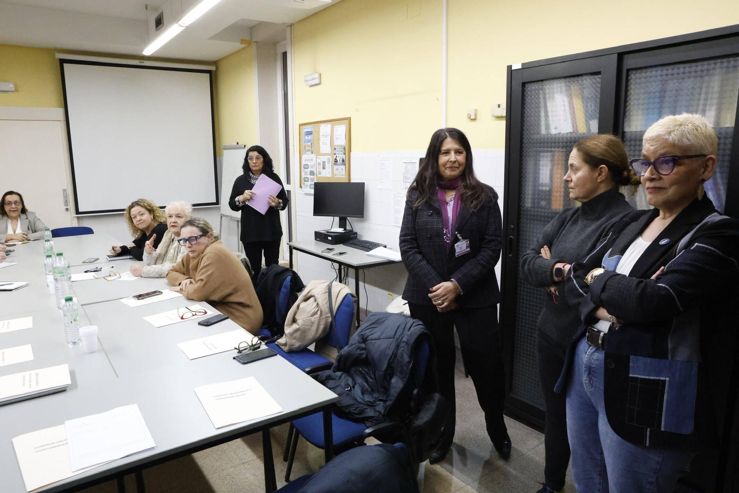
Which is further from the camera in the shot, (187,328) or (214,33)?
(214,33)

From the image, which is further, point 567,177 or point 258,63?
point 258,63

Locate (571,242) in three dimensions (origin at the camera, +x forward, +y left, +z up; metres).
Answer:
(1.84, -0.75, 0.02)

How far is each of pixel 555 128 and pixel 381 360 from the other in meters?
1.45

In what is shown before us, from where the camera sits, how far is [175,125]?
728cm

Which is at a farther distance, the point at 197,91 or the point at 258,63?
the point at 197,91

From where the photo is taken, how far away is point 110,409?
1.59 m

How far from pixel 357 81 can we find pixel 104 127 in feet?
13.6

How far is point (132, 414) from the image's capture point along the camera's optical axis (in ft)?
5.10

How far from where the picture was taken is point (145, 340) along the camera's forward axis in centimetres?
224

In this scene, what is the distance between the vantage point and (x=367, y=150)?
14.9 feet

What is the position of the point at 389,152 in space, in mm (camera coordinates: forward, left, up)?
(4262, -172, 806)

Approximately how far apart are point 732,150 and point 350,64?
3451mm

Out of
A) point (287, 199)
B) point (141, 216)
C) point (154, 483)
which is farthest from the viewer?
point (287, 199)

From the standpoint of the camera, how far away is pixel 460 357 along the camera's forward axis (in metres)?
3.81

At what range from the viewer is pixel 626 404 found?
53.7 inches

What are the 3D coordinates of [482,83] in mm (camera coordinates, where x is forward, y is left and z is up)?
(3303, -746, 1078)

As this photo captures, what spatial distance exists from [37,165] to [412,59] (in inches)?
212

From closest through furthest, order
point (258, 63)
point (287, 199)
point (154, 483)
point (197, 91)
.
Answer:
point (154, 483), point (287, 199), point (258, 63), point (197, 91)

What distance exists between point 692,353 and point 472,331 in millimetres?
1104

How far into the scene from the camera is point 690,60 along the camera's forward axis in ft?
6.41

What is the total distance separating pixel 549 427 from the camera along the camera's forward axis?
6.53 ft

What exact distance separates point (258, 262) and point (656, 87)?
3.75 m
